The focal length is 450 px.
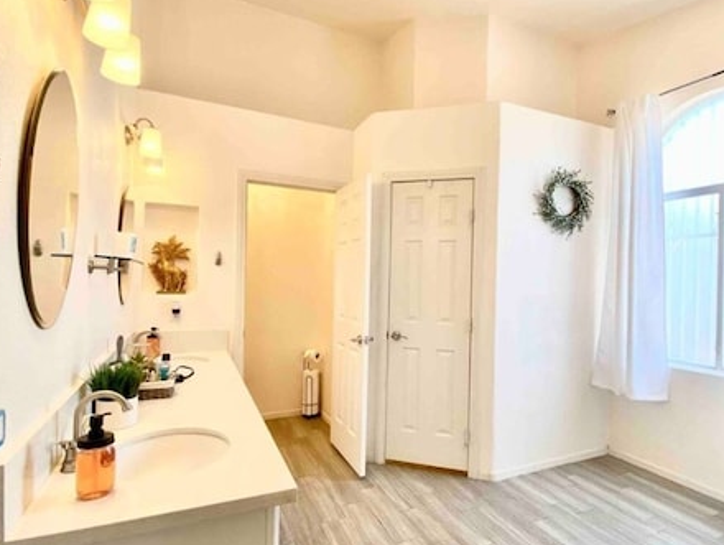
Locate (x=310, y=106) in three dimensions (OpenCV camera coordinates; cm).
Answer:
(-39, -137, 385)

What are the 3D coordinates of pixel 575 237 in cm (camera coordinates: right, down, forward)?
(156, -25, 308)

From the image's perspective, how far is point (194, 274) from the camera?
3.28m

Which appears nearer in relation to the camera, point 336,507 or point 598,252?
point 336,507

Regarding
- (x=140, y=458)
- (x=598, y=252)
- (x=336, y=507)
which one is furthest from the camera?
(x=598, y=252)

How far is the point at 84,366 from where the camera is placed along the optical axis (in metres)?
1.74

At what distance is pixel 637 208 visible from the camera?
282 cm

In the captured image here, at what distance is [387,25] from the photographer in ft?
12.2

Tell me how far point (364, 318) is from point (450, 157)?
1245 millimetres

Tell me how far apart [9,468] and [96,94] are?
1.37 m

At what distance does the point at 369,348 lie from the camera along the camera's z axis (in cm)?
314

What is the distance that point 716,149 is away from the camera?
2649mm

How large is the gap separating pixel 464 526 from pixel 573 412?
4.32 ft

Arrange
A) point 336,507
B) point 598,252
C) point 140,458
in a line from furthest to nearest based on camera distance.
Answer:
1. point 598,252
2. point 336,507
3. point 140,458

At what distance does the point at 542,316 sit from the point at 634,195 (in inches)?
40.7

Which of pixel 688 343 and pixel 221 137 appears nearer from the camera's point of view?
pixel 688 343

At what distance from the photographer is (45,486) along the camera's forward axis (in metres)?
1.16

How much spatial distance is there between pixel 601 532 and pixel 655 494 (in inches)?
27.0

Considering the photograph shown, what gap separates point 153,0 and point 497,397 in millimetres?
3600

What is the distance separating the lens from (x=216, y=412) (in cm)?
169

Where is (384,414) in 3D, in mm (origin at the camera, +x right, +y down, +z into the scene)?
(180, 999, 3174)

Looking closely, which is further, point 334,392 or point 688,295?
point 334,392

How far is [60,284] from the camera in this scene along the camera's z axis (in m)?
1.34
